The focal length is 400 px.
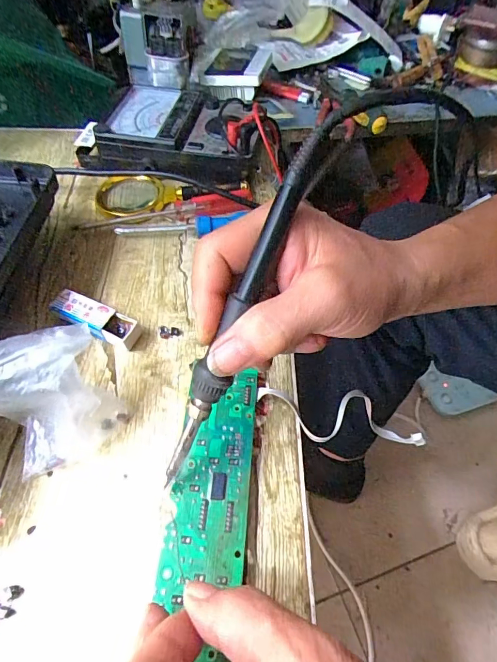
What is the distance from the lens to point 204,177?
425mm

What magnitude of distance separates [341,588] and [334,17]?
87.7 centimetres

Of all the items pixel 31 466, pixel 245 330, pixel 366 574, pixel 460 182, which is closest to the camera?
pixel 245 330

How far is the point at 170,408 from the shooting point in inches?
11.00

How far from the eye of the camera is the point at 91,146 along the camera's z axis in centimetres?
43.4

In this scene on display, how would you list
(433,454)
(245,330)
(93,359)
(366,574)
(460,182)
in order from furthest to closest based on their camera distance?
1. (460,182)
2. (433,454)
3. (366,574)
4. (93,359)
5. (245,330)

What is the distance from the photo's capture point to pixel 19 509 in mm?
240

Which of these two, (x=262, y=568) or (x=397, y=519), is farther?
(x=397, y=519)

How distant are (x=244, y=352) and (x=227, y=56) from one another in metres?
0.59

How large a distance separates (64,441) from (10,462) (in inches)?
1.41

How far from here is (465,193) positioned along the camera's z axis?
0.88 metres

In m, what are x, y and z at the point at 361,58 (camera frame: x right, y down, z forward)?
(0.181, -0.435, 0.636)

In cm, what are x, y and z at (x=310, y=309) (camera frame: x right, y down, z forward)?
(2.9, -1.0, 18.4)

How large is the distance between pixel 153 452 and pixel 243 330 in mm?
125

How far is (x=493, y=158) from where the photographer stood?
82.7 cm

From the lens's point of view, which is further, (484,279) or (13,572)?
(484,279)

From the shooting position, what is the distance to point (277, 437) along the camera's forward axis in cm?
27.0

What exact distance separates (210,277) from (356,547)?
2.049ft

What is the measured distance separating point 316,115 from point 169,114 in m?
0.23

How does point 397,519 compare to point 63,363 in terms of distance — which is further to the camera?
point 397,519

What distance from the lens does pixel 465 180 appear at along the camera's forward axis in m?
0.85

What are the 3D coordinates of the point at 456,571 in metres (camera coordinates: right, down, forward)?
(0.338, 0.390, 0.647)

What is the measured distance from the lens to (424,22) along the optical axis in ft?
2.37
